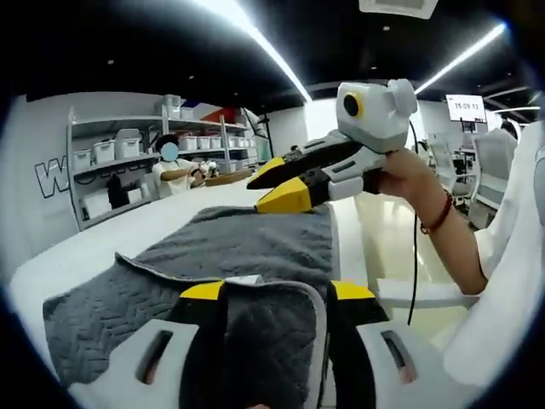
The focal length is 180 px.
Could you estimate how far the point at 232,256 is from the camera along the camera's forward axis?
239 mm

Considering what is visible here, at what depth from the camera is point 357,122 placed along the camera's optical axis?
0.485 feet

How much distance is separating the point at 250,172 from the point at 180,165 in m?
0.804

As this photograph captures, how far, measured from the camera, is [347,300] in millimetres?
82

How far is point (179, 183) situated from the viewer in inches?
57.26

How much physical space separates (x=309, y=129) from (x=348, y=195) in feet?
17.865

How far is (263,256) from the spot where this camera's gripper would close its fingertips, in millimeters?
106

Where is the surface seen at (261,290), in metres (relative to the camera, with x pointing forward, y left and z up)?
(0.150, 0.013, -0.079)

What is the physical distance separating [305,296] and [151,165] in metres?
3.285

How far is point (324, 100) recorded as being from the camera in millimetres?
4705

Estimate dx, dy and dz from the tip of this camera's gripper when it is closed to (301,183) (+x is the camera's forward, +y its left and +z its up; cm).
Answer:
(2.7, -2.4, 6.8)

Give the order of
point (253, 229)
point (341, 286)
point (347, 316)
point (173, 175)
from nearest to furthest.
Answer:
point (347, 316)
point (341, 286)
point (253, 229)
point (173, 175)

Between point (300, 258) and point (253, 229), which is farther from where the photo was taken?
point (253, 229)

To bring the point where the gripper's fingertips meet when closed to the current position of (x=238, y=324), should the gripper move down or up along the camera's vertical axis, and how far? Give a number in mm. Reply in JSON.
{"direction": "down", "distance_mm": 47}

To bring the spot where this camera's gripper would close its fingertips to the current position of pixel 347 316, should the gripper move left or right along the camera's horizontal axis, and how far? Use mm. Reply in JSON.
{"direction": "right", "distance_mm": 37}

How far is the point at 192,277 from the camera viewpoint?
0.195 meters

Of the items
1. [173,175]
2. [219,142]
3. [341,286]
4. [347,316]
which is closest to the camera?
[347,316]

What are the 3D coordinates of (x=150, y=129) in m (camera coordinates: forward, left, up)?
(2.294, 2.117, 1.262)

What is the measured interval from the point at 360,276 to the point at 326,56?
3.934 metres

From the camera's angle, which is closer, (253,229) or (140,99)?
(253,229)

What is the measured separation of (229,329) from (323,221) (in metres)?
0.245

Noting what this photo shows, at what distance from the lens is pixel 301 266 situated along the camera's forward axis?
19.5 cm

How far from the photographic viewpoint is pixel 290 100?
15.732 ft

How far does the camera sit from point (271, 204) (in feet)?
0.503

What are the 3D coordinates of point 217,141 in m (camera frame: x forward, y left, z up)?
(3.341, 1.174, 1.268)

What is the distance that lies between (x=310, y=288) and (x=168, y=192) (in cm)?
167.7

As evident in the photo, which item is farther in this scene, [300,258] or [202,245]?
[202,245]
